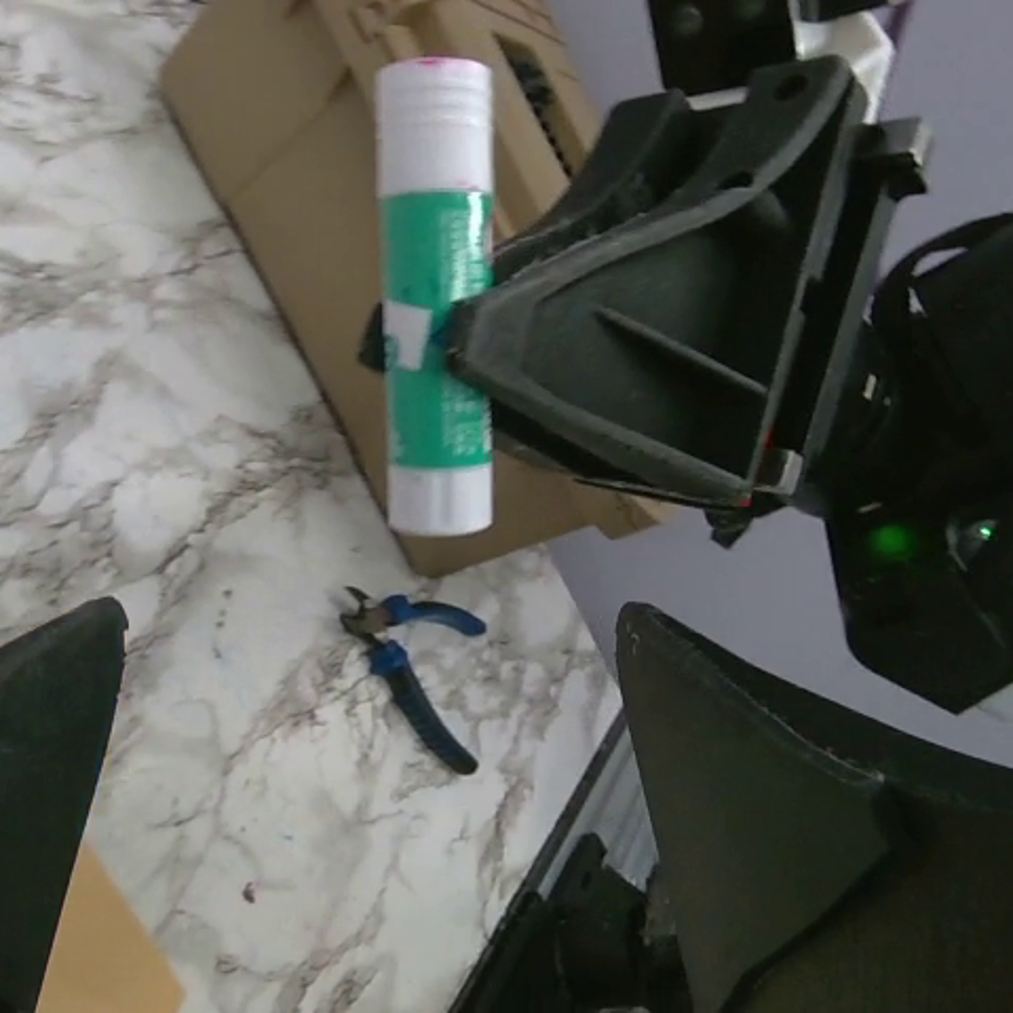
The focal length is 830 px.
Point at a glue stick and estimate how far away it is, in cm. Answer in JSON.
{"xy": [433, 104], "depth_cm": 13.4}
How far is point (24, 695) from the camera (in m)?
0.110
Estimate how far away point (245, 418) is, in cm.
53.3
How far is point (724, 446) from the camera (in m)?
0.180
